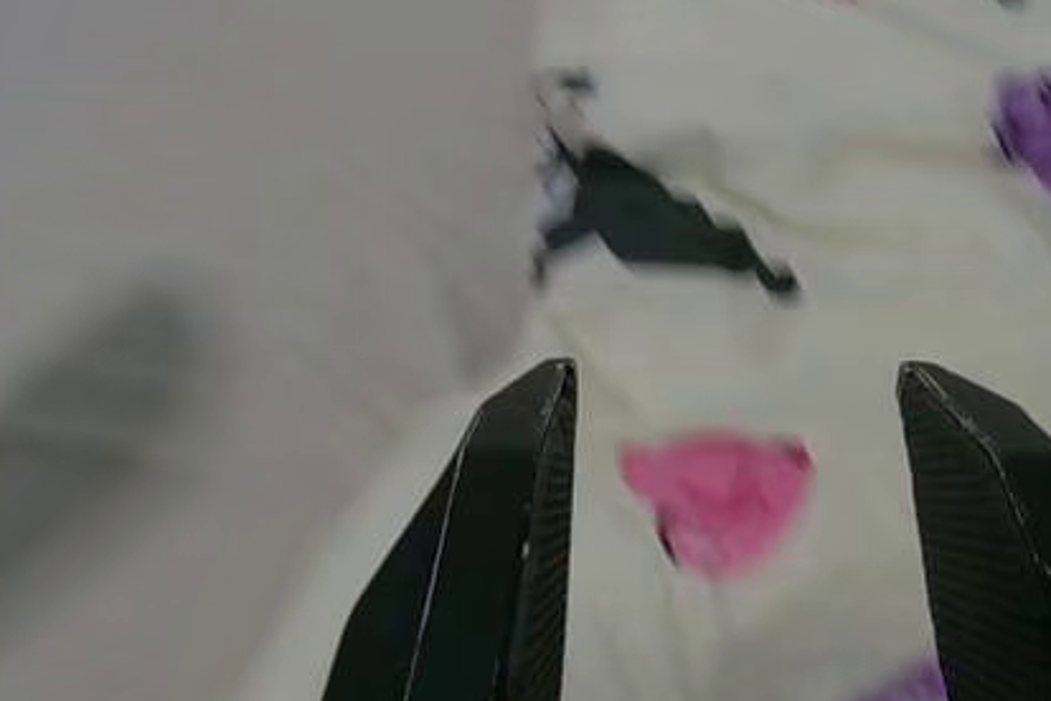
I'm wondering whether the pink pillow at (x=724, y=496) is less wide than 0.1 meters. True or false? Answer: true
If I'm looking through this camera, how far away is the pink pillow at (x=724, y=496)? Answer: 36.8 centimeters
